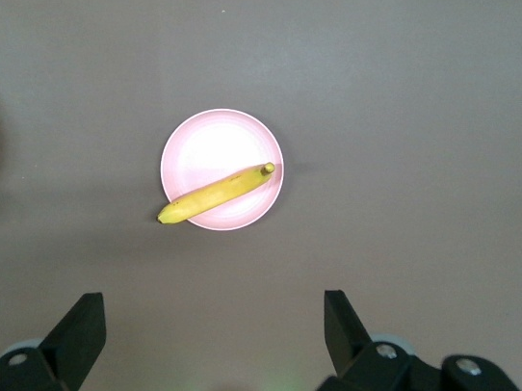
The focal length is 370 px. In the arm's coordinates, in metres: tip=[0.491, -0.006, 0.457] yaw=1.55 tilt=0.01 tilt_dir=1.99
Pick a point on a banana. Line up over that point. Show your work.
Banana: at (231, 187)
Going straight down, the gripper lands at: (227, 168)
Error right in the picture ≈ 0.006 m
Error up in the picture ≈ -0.024 m
Picture right, in the arm's axes = (cos(yaw), sin(yaw)) = (cos(1.55), sin(1.55)) = (0.021, 1.000)
Picture up, in the arm's axes = (-sin(yaw), cos(yaw)) = (-1.000, 0.021)
Move = error right × picture right + error up × picture up = 0.006 × (0.021, 1.000) + (-0.024) × (-1.000, 0.021) = (0.024, 0.005) m
New position = tip + move = (0.491, -0.006) + (0.024, 0.005) = (0.515, -0.001) m
Length of the move = √(0.024² + 0.005²) = 0.025 m
Lined up before the move (within 0.02 m)? 0.025 ≥ 0.02, so no
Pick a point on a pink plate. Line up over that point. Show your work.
Pink plate: at (214, 143)
Going straight down, the gripper lands at: (227, 168)
Error right in the picture ≈ -0.021 m
Error up in the picture ≈ 0.041 m
Picture right, in the arm's axes = (cos(yaw), sin(yaw)) = (cos(1.55), sin(1.55)) = (0.021, 1.000)
Picture up, in the arm's axes = (-sin(yaw), cos(yaw)) = (-1.000, 0.021)
Move = error right × picture right + error up × picture up = -0.021 × (0.021, 1.000) + 0.041 × (-1.000, 0.021) = (-0.041, -0.020) m
New position = tip + move = (0.491, -0.006) + (-0.041, -0.020) = (0.450, -0.026) m
Length of the move = √((-0.041)² + (-0.020)²) = 0.046 m
Lined up before the move (within 0.02 m)? 0.046 ≥ 0.02, so no
